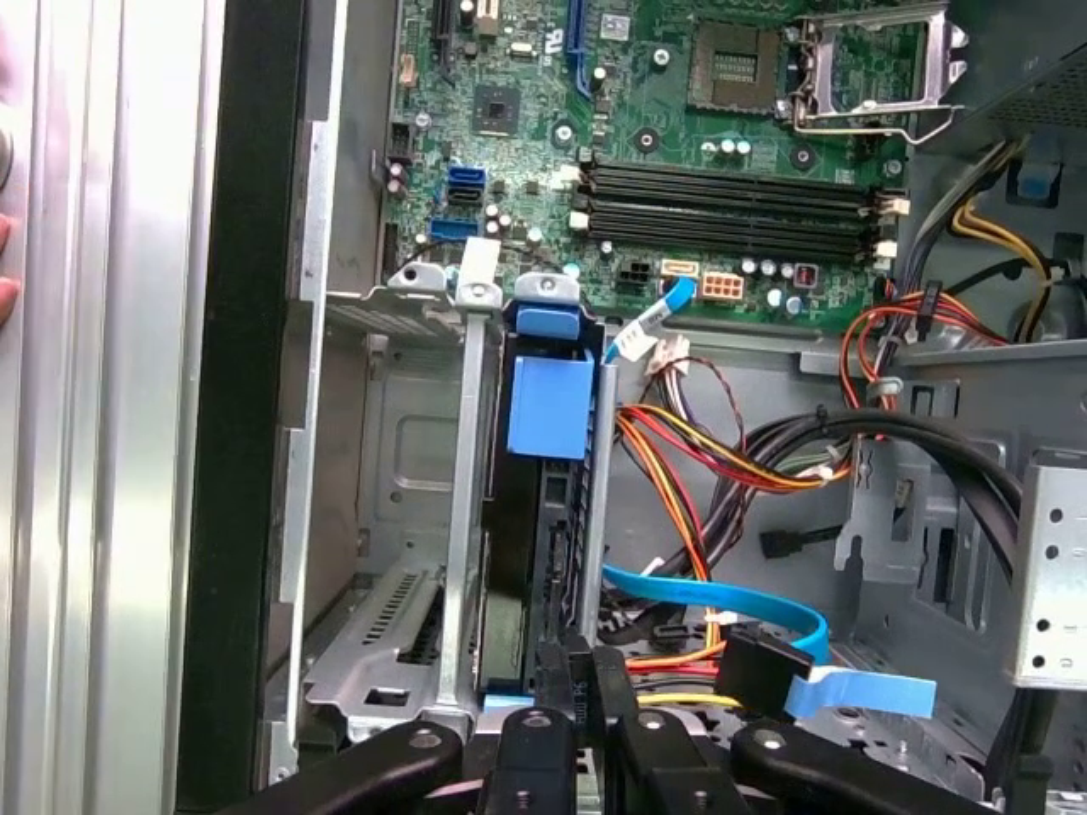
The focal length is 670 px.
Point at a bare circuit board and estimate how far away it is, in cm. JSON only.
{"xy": [613, 136], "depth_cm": 31.4}
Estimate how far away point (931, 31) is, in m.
0.294
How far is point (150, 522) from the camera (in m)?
0.337
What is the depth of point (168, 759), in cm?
34.3
